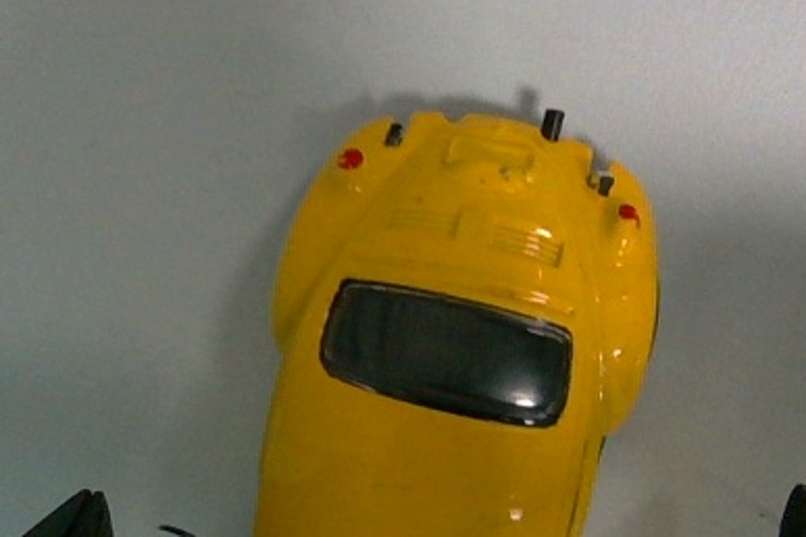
- The yellow beetle toy: nearer than 0.04 metres to the end effector's fingertips? Return a boolean.
- True
